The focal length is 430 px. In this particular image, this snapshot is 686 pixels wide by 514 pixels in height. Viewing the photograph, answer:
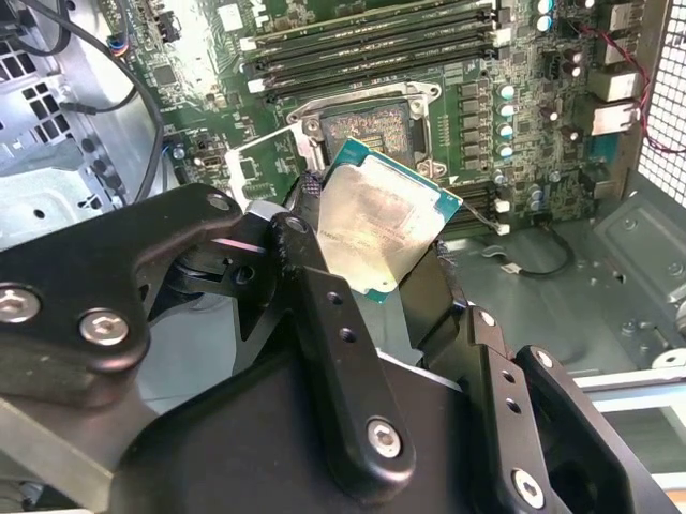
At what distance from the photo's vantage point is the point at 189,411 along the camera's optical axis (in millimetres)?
60

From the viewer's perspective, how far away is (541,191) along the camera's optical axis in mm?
312

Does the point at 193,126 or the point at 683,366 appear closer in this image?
the point at 683,366

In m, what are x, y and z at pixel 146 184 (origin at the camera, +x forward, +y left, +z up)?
(0.265, 0.122, 0.044)

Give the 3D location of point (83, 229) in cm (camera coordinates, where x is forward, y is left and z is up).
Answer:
(7.5, 4.6, 0.5)

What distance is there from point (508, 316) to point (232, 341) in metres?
0.186

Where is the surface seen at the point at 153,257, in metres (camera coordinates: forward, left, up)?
(0.079, 0.035, 0.000)

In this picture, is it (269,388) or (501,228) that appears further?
(501,228)

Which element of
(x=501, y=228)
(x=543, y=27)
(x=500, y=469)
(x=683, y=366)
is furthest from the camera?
(x=501, y=228)

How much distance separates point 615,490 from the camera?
8.1 centimetres

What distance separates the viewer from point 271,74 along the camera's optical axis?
0.266 m

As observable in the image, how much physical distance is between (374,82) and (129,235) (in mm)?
228

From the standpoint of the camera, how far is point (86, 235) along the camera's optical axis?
74 millimetres

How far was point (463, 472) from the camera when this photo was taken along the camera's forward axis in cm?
7.2

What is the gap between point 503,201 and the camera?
30.2cm

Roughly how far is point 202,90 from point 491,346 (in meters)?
0.251

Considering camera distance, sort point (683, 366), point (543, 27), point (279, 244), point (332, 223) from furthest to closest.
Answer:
point (543, 27) > point (683, 366) > point (332, 223) > point (279, 244)

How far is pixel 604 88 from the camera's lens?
0.250 m

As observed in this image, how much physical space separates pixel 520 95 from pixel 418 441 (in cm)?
26.5

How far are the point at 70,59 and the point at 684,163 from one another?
1.231 ft

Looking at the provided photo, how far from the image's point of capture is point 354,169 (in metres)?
0.133
